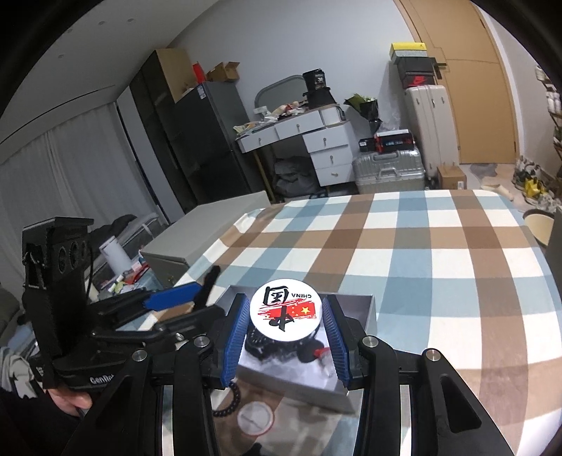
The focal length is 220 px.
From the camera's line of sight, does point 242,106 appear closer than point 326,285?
No

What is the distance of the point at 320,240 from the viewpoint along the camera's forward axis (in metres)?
0.412

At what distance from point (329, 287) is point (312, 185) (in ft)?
5.558

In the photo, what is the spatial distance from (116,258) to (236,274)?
102.2 centimetres

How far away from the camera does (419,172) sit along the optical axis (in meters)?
1.125

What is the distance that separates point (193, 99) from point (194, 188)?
113.3 cm

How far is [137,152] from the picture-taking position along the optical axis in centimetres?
239.4

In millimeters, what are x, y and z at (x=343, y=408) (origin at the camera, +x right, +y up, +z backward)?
(48, -140, -140)

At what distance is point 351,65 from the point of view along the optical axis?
4.470 ft

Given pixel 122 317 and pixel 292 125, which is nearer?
pixel 122 317

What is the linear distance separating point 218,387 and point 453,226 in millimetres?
398

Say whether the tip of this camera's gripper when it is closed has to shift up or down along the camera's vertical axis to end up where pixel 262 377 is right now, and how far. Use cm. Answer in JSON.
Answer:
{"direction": "down", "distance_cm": 7.8}

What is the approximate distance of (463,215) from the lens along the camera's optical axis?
0.994 feet

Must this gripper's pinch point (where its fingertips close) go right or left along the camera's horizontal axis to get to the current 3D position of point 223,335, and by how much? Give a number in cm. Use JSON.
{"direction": "left", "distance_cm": 2.7}

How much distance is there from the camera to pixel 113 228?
5.624 feet

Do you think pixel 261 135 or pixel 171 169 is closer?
pixel 261 135

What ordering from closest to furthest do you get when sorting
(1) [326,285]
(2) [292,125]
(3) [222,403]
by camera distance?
(3) [222,403], (1) [326,285], (2) [292,125]

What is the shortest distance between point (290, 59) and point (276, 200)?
1476 millimetres

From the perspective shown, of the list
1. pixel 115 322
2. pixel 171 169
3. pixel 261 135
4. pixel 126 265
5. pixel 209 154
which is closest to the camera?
pixel 115 322

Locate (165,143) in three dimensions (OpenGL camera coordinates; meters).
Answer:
(-1.505, 1.245, -2.178)

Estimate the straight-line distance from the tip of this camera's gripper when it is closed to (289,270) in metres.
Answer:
0.237

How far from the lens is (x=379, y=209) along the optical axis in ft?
1.411

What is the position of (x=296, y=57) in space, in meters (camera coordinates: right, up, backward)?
(0.090, 1.759, -1.477)

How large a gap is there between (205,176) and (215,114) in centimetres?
73.6

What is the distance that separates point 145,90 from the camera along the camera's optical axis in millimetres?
1771

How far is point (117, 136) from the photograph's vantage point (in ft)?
7.360

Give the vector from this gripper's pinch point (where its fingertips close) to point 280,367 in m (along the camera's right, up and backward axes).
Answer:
(-0.008, -0.102, -0.084)
